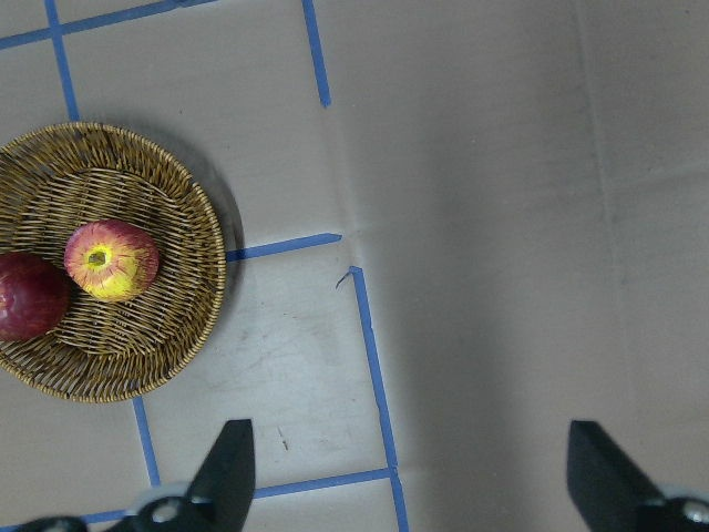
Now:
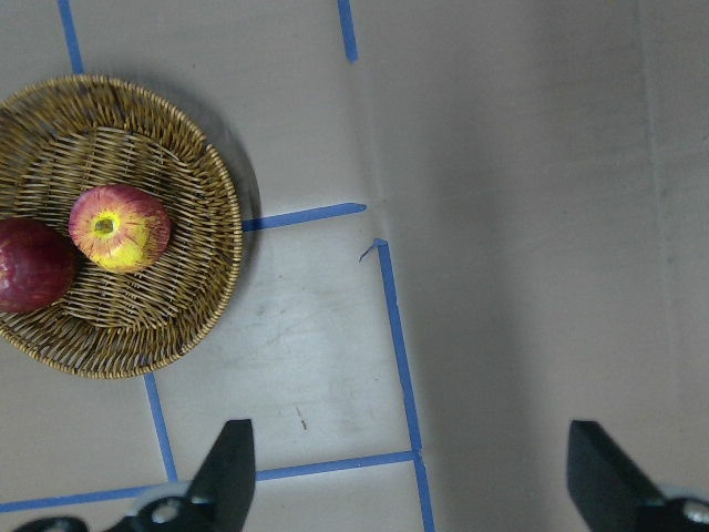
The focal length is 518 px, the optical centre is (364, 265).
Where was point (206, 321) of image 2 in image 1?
[192, 346]
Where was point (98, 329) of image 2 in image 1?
[89, 356]
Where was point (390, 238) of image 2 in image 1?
[364, 265]
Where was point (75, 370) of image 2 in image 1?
[68, 395]
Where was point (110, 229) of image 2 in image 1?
[102, 261]
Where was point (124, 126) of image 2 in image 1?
[116, 167]
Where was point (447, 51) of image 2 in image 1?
[411, 95]
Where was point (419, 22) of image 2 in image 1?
[385, 70]
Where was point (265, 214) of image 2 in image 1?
[247, 245]
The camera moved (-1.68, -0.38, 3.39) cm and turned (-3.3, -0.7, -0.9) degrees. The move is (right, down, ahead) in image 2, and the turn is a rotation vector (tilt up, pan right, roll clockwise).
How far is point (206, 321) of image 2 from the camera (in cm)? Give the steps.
In image 1: (192, 346)
Lens distortion: small
With the camera's turn undone = (192, 346) rotated by (3.3, 0.7, 0.9) degrees = (199, 313)
Disparity in y = 313 - 321 = -8 px, too small to triangulate
Estimated depth ≈ 44.4 cm
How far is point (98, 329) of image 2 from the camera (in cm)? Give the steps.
In image 1: (89, 356)
Lens distortion: small
With the camera's turn undone = (89, 356) rotated by (3.3, 0.7, 0.9) degrees = (98, 321)
Disparity in y = 321 - 329 = -8 px, too small to triangulate
Estimated depth ≈ 47.2 cm
